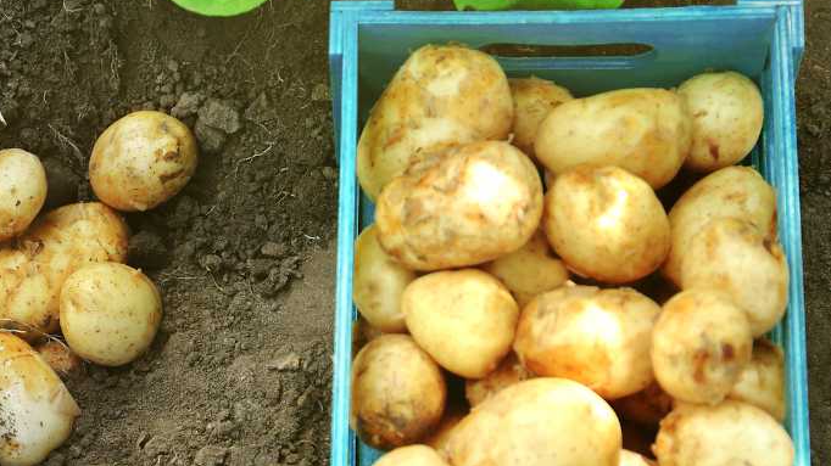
quick check: the potato at pixel (535, 453) or pixel (132, 453) closer to cam?
[A] the potato at pixel (535, 453)
[B] pixel (132, 453)
Answer: [A] the potato at pixel (535, 453)
distance camera the potato with dirt on skin at pixel (461, 207)
[A] 180.2 centimeters
[B] 68.8 centimeters
[C] 111.3 centimeters
[D] 291.7 centimeters
Answer: [C] 111.3 centimeters
Find the depth of pixel (31, 313).
[A] 213.1 centimeters
[B] 346.9 centimeters
[C] 564.7 centimeters
[D] 130.9 centimeters
Answer: [D] 130.9 centimeters
